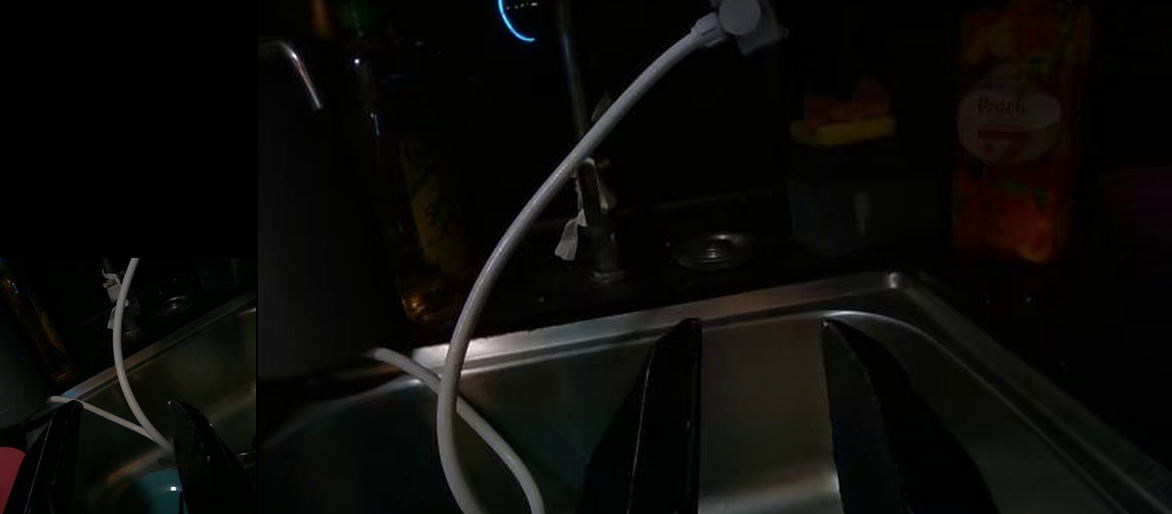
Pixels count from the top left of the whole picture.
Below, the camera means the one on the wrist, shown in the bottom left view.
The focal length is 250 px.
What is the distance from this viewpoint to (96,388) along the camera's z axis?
0.412 meters

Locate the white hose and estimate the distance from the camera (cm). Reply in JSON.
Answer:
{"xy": [118, 344], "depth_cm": 30.7}

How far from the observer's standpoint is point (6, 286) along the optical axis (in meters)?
0.335

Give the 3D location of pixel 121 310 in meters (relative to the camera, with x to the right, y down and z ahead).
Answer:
(-0.008, -0.096, 0.313)

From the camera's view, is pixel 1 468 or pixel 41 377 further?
pixel 41 377

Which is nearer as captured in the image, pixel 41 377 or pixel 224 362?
pixel 41 377

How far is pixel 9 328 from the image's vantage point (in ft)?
1.073

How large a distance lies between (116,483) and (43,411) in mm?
188

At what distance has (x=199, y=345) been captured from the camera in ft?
1.481

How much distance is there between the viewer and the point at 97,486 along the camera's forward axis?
0.445 m

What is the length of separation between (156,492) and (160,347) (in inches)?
9.63

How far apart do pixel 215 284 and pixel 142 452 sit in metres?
0.358

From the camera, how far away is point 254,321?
464mm

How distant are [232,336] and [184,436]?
426 mm

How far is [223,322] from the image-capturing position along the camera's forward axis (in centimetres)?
45.3

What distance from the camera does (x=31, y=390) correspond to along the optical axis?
35.4 cm

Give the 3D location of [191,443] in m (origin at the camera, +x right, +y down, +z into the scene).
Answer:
(0.021, 0.019, 0.084)
